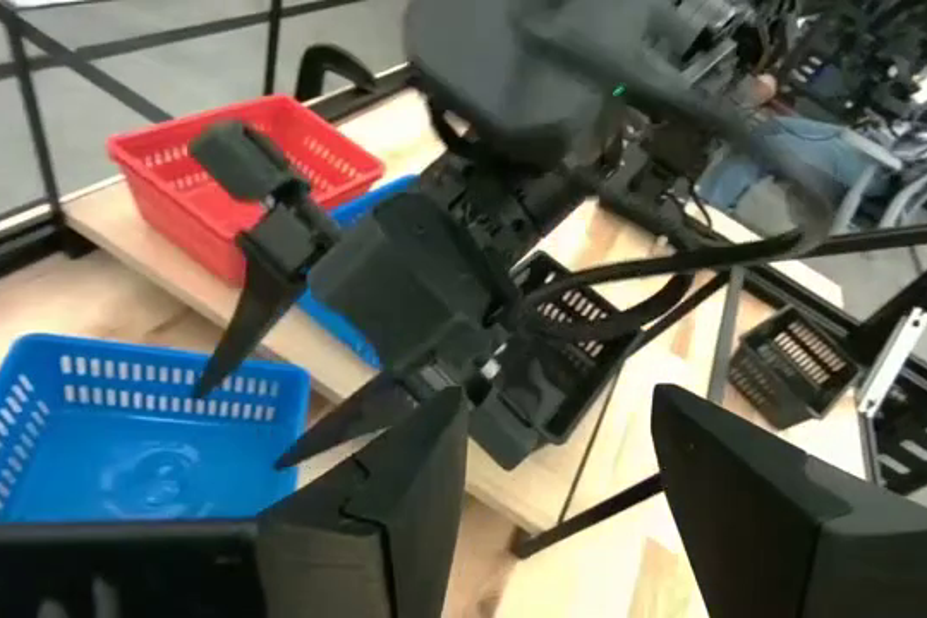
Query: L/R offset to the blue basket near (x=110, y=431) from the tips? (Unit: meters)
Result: 0.255 left
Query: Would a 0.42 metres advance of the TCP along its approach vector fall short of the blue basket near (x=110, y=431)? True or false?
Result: false
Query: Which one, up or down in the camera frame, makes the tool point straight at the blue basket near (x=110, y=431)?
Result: down
